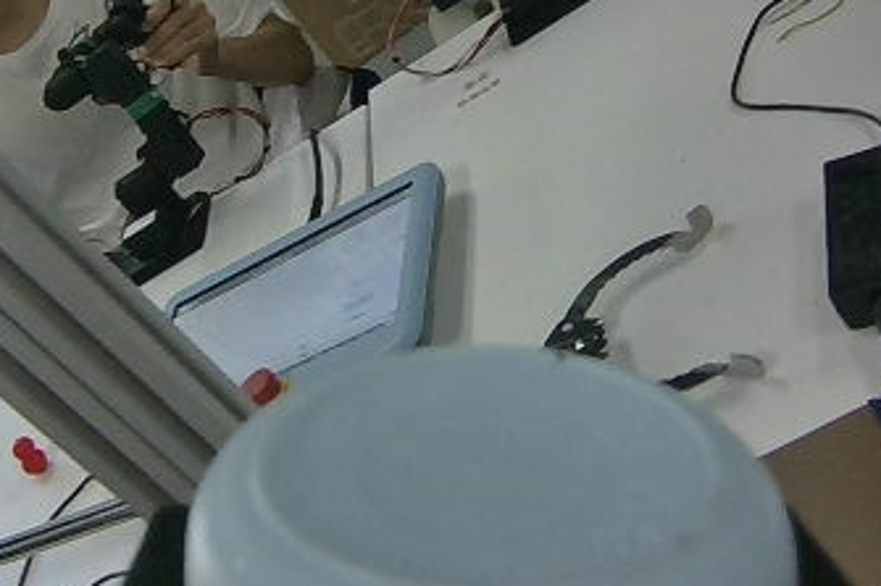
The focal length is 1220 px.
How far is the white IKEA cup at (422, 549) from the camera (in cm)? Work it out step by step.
True size ≈ 5.5 cm
Edges: (188, 549), (792, 549)
Size in pixels = 792 − 188 = 604 px
Distance = focal length × true size / size in pixels = 1220 × 5.5 / 604 = 11.1 cm
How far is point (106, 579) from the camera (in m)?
0.884
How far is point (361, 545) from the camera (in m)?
0.104
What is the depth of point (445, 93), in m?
1.128
